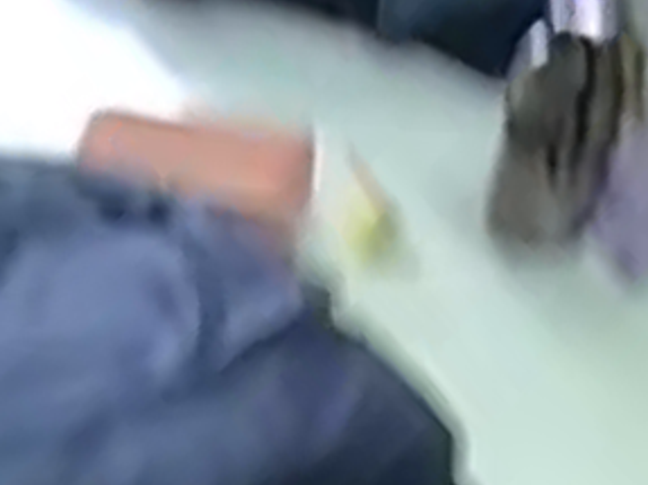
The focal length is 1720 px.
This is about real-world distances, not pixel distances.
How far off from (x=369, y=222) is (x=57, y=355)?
0.415 meters

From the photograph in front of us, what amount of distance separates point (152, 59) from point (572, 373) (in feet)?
1.941

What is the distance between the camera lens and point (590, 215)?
1.238 metres

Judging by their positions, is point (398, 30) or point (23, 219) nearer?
point (23, 219)

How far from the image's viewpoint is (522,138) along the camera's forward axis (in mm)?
1190

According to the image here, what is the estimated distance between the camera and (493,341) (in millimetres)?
1138

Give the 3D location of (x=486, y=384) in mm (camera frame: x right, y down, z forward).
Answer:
(99, 88, 1101)

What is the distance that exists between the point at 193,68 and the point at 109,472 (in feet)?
2.772

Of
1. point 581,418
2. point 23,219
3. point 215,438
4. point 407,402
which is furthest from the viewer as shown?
point 581,418

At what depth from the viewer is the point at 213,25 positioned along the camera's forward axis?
154.5 cm

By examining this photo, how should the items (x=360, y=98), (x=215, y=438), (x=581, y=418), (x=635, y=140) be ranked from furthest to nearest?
(x=360, y=98)
(x=635, y=140)
(x=581, y=418)
(x=215, y=438)

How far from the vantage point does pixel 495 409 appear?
1084 millimetres

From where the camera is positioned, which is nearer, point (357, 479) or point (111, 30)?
point (357, 479)

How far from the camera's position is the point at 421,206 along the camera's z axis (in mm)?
1256

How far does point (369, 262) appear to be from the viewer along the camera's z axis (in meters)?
1.173

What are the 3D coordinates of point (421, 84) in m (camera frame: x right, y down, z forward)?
(0.081, -0.134, 1.480)

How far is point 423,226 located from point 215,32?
1.308 feet

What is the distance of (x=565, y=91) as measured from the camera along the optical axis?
117.1 cm

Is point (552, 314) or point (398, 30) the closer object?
point (552, 314)

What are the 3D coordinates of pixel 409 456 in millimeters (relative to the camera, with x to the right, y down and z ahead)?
(39, 101, 829)

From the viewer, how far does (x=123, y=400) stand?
78.7cm

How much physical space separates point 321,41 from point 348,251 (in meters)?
0.418

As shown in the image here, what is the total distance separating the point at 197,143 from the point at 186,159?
0.025 metres
